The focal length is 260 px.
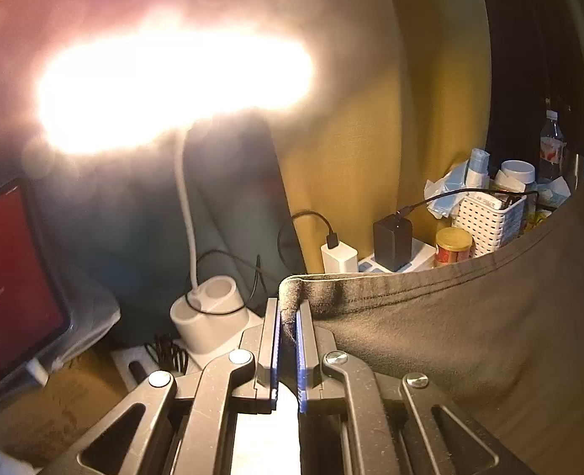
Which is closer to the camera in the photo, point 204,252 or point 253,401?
point 253,401

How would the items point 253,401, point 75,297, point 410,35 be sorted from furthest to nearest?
point 410,35, point 75,297, point 253,401

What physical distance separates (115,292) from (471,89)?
0.513m

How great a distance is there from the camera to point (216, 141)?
0.223 m

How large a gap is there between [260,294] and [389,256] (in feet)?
0.593

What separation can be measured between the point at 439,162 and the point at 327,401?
0.374m

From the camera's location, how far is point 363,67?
0.211 meters

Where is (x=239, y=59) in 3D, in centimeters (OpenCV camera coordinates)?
(-2.9, -10.1, 11.9)

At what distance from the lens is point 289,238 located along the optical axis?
315 mm

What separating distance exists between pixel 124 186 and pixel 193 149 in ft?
0.241

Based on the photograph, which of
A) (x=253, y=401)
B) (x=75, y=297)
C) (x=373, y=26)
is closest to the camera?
(x=253, y=401)

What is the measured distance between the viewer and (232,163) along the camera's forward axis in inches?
9.58

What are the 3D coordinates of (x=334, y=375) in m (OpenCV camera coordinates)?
(0.013, 0.042, 0.071)

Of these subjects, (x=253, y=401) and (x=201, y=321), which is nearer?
(x=253, y=401)

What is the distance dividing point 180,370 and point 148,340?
7.3 centimetres

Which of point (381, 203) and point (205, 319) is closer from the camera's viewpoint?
point (205, 319)

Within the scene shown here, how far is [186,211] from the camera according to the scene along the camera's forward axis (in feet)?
0.702

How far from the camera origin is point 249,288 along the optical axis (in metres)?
0.333

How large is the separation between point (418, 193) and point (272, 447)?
1.231 ft

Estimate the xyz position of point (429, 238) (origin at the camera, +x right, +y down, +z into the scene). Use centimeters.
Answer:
(22.3, 0.1, 37.9)

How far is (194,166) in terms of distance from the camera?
222mm

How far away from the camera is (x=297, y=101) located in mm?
226

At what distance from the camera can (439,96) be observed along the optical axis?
10.61 inches
